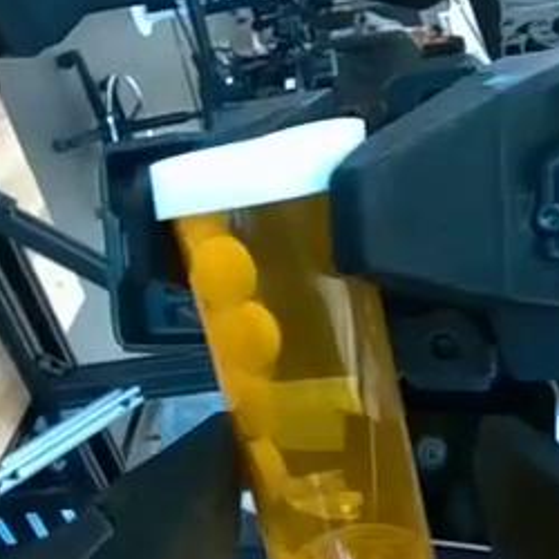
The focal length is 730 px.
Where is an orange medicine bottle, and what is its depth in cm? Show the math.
Location: (296, 332)
Edge pixels: (222, 392), (394, 365)
Size in pixels = sqrt((394 - 222)**2 + (392 - 365)**2) = 174 px
Physical size ~ 2.7 cm
Depth = focal length * physical size / size in pixels = 730 * 2.7 / 174 = 11.3 cm
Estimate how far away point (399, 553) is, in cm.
11.0
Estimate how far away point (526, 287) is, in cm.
12.7
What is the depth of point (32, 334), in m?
0.704
